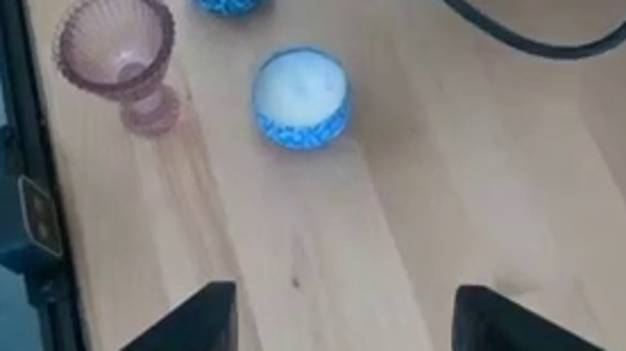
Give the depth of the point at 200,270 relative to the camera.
44.4 cm

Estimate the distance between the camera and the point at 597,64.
48.7 cm

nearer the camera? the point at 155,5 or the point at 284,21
the point at 155,5

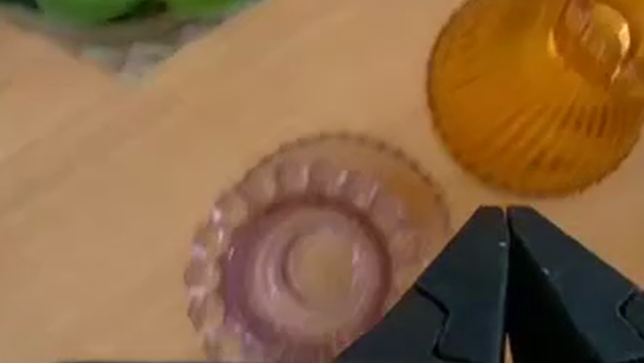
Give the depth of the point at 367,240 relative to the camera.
19.7 cm

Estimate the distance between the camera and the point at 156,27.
21.5 cm

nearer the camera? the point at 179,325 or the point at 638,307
the point at 638,307

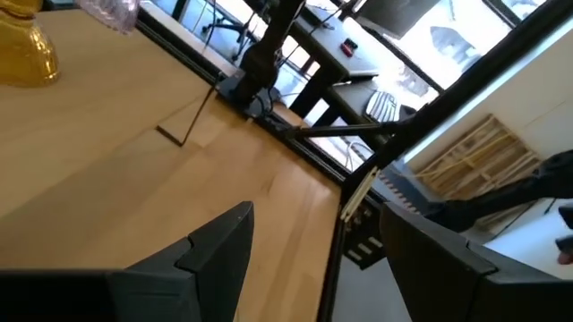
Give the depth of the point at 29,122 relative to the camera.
25.9 cm

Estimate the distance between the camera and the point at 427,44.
316.3 cm

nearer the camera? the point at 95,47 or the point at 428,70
the point at 95,47

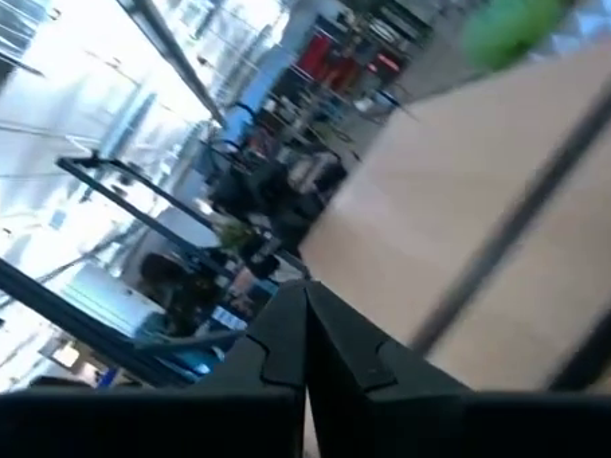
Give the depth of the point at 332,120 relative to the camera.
524.0 cm

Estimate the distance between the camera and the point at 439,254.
22.4 cm

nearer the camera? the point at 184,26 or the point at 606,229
the point at 606,229

